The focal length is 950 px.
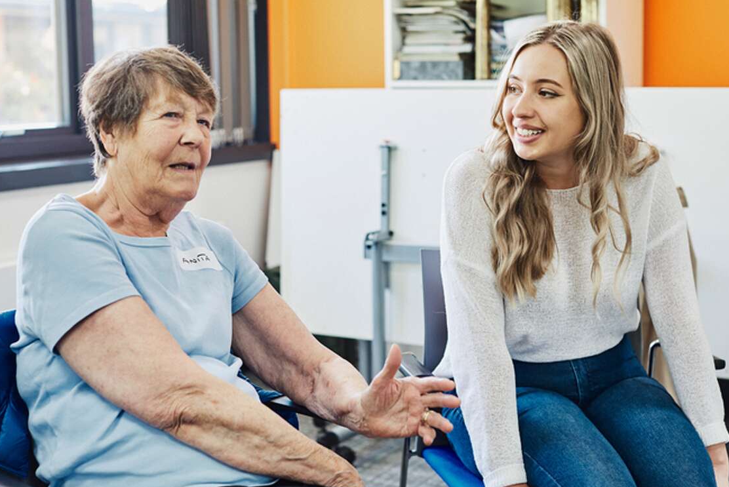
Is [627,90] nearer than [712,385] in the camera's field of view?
No

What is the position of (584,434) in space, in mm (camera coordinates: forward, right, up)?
(1683, 390, -339)

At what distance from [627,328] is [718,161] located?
1216 millimetres

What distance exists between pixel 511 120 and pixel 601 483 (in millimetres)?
717

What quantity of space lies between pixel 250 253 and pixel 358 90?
1.07 metres

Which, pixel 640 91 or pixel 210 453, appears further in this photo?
pixel 640 91

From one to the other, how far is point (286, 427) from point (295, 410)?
0.26 metres

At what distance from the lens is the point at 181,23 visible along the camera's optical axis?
3746 millimetres

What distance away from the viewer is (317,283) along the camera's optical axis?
11.1ft

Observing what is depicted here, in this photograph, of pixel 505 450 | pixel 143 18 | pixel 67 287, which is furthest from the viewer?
pixel 143 18

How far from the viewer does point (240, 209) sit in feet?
12.9

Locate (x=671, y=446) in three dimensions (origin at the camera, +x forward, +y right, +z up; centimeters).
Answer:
(170, 55, -36)

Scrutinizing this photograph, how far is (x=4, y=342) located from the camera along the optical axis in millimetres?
1581

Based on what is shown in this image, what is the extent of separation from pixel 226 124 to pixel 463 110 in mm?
1238

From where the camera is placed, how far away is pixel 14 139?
3.18 meters

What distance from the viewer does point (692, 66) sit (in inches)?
140

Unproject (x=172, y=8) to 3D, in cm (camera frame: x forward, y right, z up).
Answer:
(373, -75, 92)

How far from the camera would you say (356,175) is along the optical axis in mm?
3267

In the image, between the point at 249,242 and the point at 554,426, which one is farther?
the point at 249,242

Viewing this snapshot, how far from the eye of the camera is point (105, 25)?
142 inches

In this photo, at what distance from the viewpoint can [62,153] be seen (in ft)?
11.1

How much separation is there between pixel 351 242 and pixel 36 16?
1.36 m

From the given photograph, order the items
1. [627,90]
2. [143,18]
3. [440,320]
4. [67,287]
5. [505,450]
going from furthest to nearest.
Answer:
1. [143,18]
2. [627,90]
3. [440,320]
4. [505,450]
5. [67,287]
